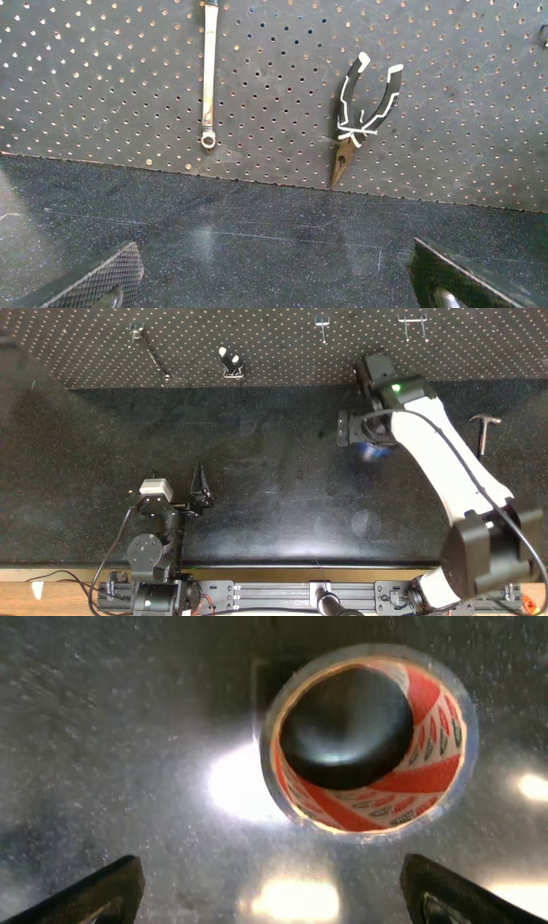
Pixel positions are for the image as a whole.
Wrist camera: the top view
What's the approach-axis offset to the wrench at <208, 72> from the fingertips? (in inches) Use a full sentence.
The gripper's remaining advance to be level with the wrench at <208, 72> is 9.8 inches.
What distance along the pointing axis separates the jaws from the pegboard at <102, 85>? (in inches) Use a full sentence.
The remaining forward travel before the fingers are even with the pegboard at <102, 85> is 9.7 inches.
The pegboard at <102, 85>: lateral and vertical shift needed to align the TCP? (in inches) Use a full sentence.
To line the gripper up with the pegboard at <102, 85>, it should move 8.4 inches left and 0.0 inches up.
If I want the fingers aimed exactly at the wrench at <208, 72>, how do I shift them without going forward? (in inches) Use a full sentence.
In the wrist camera view, aligning the jaws with the wrench at <208, 72> takes a move of 3.3 inches left and 0.6 inches up.
